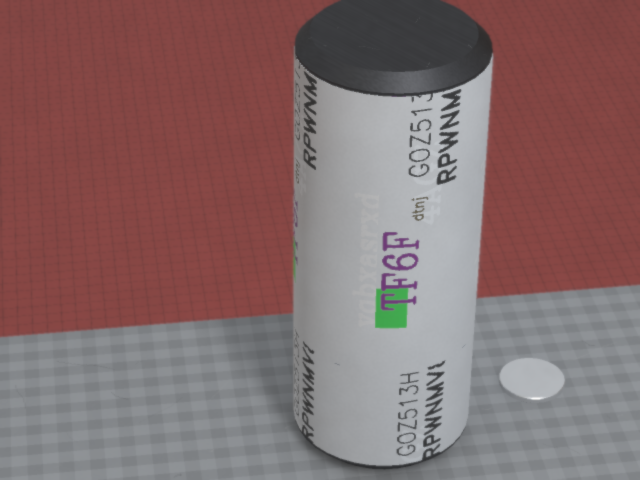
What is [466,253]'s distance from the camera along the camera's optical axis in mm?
518

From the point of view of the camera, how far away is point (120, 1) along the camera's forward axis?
7.271ft

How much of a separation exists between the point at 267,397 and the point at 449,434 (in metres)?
0.062

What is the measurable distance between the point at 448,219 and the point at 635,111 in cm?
154.4

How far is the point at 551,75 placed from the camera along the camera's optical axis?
2.077 meters

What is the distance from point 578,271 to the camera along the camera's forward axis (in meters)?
1.763

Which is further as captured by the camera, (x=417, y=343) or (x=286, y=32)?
(x=286, y=32)

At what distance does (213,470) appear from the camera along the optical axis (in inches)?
21.74

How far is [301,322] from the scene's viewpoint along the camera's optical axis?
53.7cm

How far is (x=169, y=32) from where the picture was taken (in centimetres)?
215.3

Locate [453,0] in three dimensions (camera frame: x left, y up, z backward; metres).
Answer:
(-0.159, 0.285, -2.226)

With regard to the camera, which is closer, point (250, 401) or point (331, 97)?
point (331, 97)

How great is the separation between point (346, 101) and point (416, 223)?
41 mm

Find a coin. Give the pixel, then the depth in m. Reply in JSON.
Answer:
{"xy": [531, 380], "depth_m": 0.585}

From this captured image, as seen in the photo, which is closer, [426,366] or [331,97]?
[331,97]

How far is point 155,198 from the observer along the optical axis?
186.2cm

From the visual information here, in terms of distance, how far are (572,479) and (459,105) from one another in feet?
0.425

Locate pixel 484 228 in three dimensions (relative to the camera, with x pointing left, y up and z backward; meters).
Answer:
(-0.160, 0.011, -1.822)
